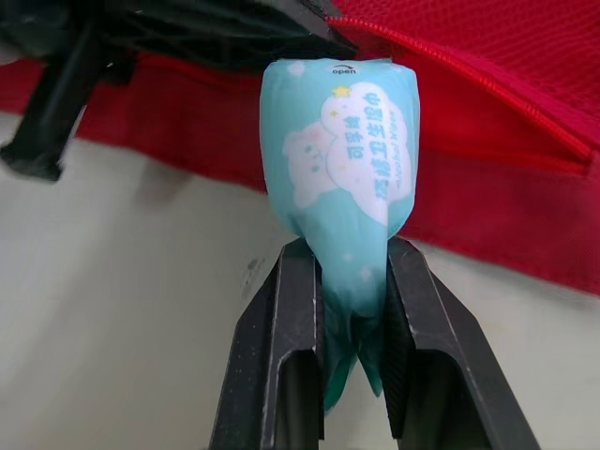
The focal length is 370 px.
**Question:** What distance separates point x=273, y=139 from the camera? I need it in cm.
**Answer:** ~8.5cm

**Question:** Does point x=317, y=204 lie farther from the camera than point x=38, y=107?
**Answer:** No

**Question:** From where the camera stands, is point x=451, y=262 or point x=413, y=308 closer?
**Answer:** Point x=413, y=308

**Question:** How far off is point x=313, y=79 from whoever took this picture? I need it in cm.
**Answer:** ~8.5cm

